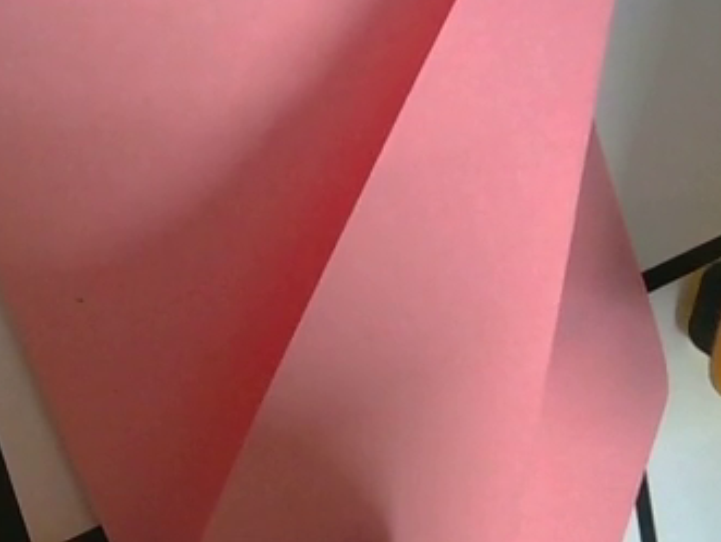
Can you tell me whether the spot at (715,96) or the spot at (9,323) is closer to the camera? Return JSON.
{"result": "spot at (9,323)"}
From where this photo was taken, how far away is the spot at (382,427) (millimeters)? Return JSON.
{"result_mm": 91}
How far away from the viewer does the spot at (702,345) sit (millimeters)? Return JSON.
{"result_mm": 156}
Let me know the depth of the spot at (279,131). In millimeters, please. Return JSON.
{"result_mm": 99}
